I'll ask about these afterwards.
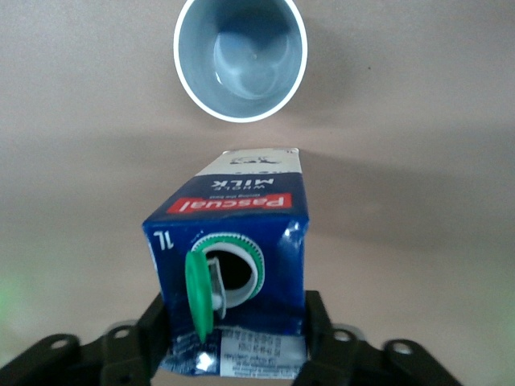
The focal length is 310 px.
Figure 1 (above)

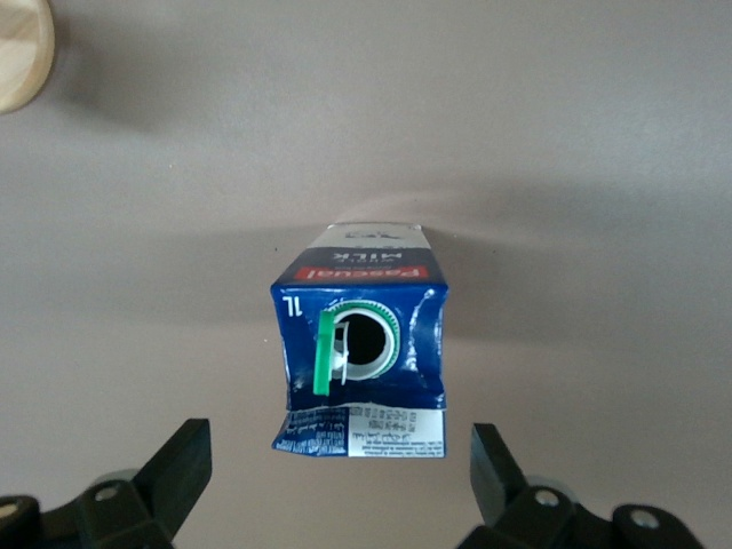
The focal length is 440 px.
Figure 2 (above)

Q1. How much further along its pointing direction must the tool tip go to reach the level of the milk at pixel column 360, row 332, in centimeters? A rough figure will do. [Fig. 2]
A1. 2 centimetres.

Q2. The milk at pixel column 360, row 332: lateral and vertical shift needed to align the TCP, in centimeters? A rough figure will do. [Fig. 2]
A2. Right: 1 centimetre / up: 4 centimetres.

